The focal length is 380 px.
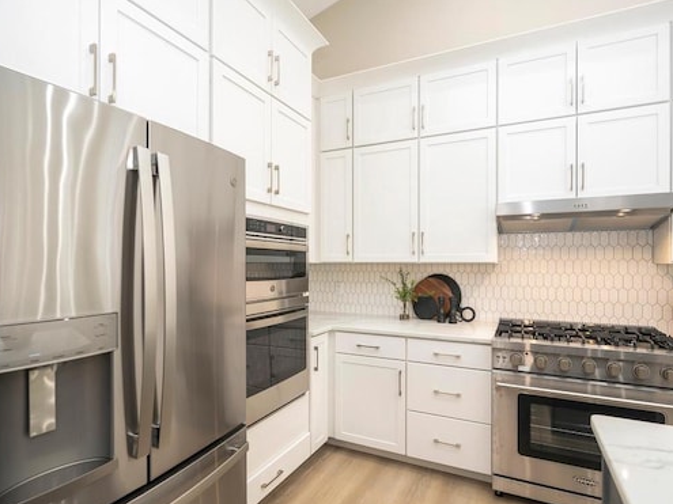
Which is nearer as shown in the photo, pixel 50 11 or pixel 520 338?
pixel 50 11

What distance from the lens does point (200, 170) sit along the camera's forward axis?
1.25 meters

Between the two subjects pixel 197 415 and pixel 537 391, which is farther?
pixel 537 391

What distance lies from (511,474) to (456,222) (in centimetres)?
157

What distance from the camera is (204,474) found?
121 centimetres

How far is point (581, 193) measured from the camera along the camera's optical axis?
2.19m

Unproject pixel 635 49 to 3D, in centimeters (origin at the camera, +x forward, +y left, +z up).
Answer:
(209, -170, 115)

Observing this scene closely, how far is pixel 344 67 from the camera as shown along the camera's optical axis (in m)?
3.39

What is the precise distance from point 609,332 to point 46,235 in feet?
8.69

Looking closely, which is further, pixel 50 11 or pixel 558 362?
pixel 558 362

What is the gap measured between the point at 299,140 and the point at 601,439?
6.88 ft

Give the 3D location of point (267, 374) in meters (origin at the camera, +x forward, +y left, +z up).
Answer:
(1.94, 0.35, -0.63)

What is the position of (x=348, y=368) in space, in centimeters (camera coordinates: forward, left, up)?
(260, -9, -82)

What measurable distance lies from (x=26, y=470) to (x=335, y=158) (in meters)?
2.57

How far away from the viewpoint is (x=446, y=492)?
2150 mm

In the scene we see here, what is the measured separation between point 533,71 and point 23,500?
9.63ft

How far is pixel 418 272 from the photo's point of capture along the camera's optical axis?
3.03m

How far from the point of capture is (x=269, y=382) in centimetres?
196

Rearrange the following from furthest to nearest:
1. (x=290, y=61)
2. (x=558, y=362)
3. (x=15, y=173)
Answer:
(x=290, y=61) → (x=558, y=362) → (x=15, y=173)

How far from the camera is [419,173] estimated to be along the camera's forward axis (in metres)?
2.69

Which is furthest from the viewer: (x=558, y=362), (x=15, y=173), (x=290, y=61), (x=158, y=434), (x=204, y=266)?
(x=290, y=61)

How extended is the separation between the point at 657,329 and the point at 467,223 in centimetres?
133

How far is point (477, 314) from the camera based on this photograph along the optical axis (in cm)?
279
